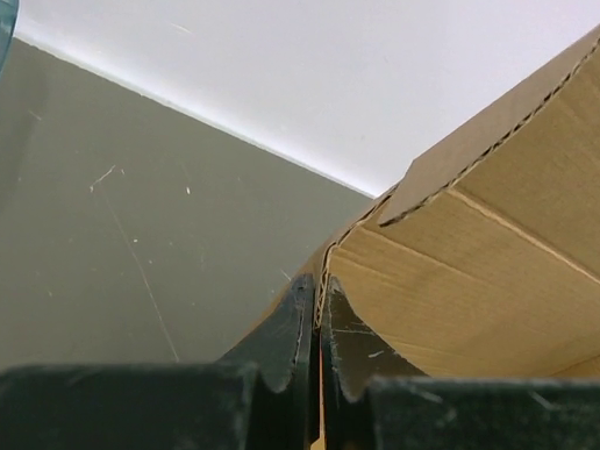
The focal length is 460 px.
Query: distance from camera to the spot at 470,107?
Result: around 63.1 centimeters
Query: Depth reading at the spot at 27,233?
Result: around 30.2 centimeters
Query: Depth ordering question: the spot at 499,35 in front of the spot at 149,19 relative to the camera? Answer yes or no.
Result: no
